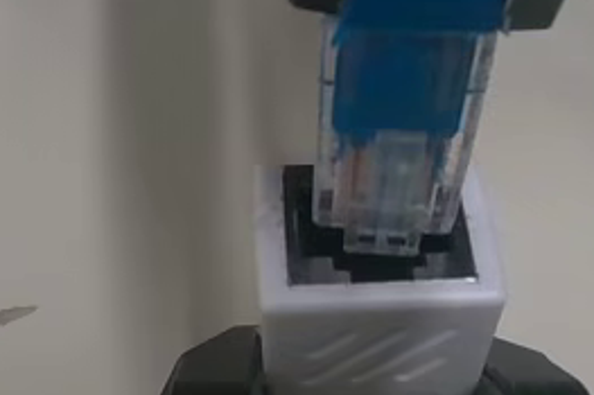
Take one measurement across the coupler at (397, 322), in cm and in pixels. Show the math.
True span: about 2.0 cm
Endpoints: (260, 327), (497, 320)
Apparent span = sqrt((497 - 260)^2 + (327 - 320)^2) = 237 px
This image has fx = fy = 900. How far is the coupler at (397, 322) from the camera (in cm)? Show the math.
Distance from the camera = focal length * true span / apparent span = 900 * 2.0 / 237 = 7.6 cm
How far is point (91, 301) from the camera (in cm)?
10.9
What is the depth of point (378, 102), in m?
0.07
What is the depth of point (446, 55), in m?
0.07
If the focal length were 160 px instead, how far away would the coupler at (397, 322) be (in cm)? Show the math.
Distance from the camera = focal length * true span / apparent span = 160 * 2.0 / 237 = 1.4 cm
